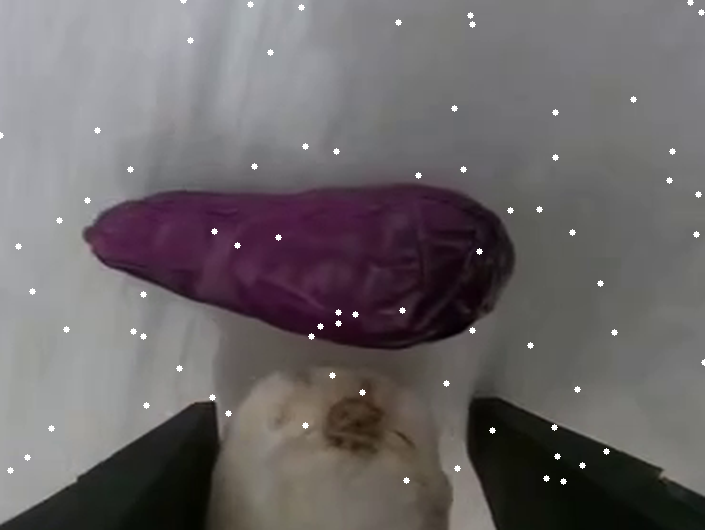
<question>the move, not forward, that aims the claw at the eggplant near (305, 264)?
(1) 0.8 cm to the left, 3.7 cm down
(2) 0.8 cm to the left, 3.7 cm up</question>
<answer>(2)</answer>
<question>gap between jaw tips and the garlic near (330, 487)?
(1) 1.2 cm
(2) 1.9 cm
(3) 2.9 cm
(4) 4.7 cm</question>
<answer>(3)</answer>
